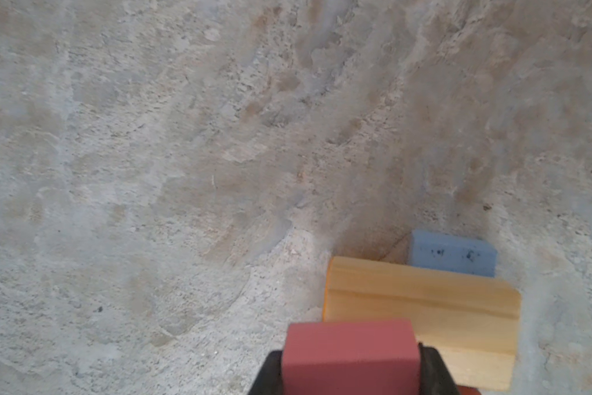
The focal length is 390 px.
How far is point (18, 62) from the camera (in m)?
0.157
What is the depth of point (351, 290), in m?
0.122
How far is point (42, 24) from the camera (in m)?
0.156
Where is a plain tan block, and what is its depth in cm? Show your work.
Pixel: (461, 309)
Edge pixels: (323, 309), (517, 337)
Size in pixels = sqrt((517 - 323)^2 + (337 - 309)^2) = 196 px
Physical size: about 6.0 cm
Depth = focal length * physical size / size in pixels = 390 * 6.0 / 196 = 11.9 cm
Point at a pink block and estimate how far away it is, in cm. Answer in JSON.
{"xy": [348, 365], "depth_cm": 8.3}
